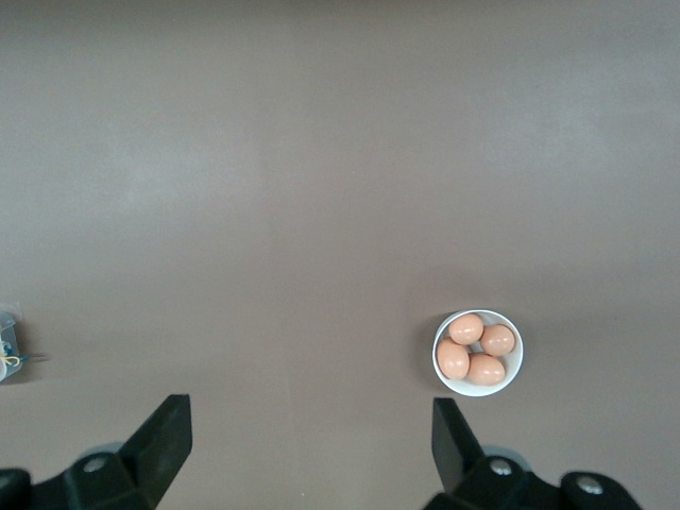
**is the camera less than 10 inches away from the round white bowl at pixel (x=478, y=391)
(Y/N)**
N

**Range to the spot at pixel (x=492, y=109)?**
21.3 inches

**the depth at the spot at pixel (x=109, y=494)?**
3.7 inches

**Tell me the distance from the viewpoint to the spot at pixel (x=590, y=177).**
21.6 inches

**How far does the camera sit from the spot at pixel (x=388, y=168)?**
21.8 inches

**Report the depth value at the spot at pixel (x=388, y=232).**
22.2 inches

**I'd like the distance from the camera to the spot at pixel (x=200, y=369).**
23.4 inches

